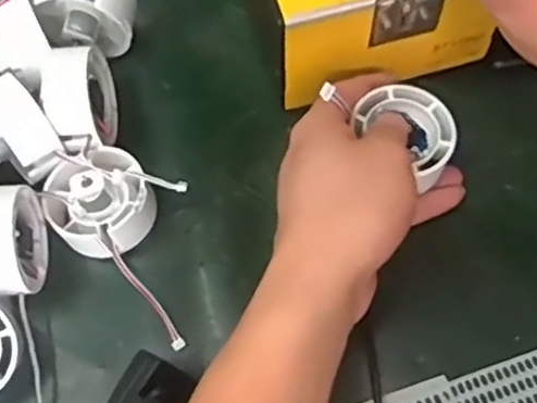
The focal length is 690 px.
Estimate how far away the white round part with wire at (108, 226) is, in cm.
35.3
